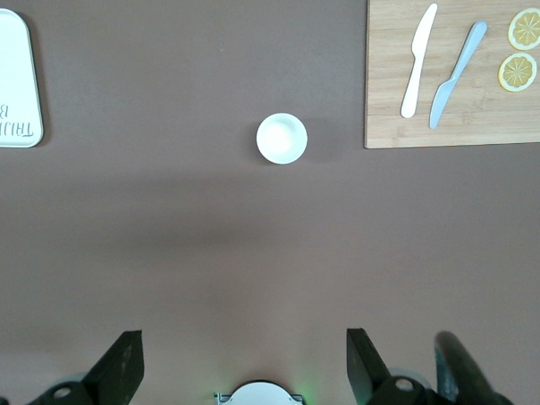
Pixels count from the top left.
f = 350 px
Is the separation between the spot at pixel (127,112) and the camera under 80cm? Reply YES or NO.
YES
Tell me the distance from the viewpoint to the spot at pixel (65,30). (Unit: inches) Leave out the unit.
22.6
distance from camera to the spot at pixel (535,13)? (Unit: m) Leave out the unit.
0.549
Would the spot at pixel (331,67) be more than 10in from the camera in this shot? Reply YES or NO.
YES
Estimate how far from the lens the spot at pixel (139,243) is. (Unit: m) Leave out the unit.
0.656
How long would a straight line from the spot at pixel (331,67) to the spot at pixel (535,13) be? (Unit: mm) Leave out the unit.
324
